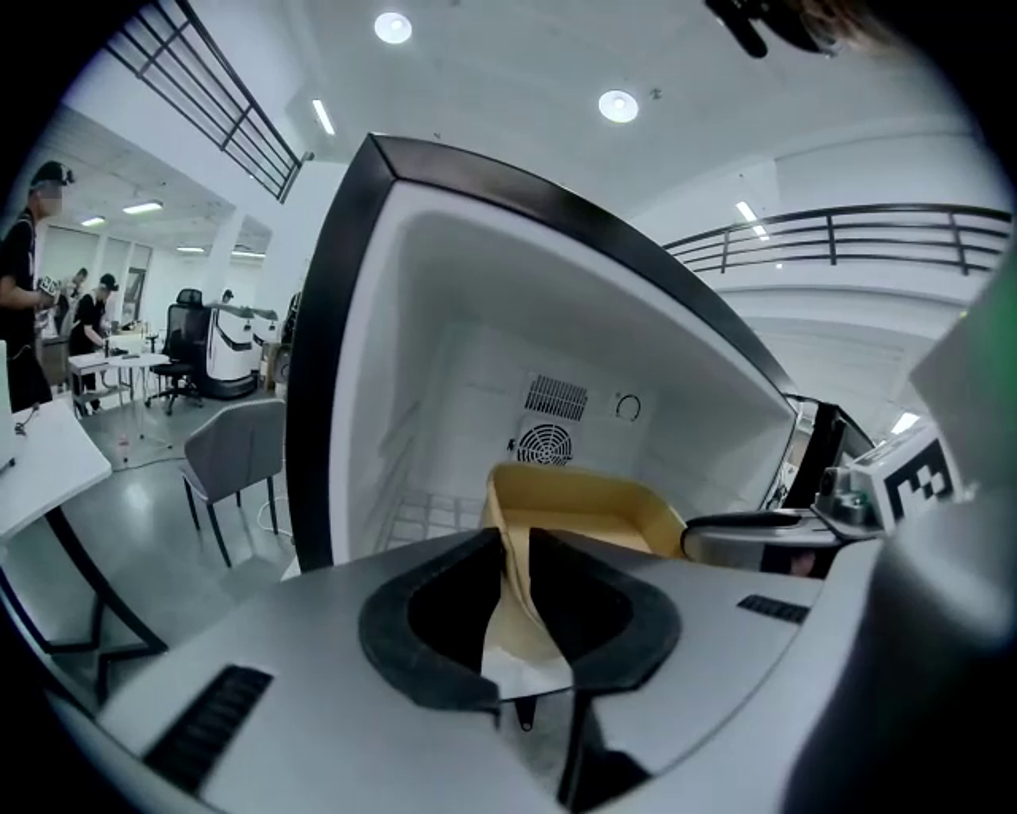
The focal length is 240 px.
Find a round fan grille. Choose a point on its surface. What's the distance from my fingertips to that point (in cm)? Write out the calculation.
Where the fingertips would meet: pixel (529, 520), depth ≈ 11.0 cm
Round fan grille: pixel (545, 445), depth ≈ 32.0 cm
Forward = object depth − fingertip depth = 32.0 − 11.0 = 21.0 cm
Right of the fingertips ≈ 3.7 cm
Down from the fingertips ≈ -0.5 cm
Distance = √(forward² + right² + down²) = √(21.0² + 3.7² + (-0.5)²) = 21.3 cm
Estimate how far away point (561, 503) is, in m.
0.16
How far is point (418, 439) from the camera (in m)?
0.29
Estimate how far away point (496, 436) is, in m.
0.32
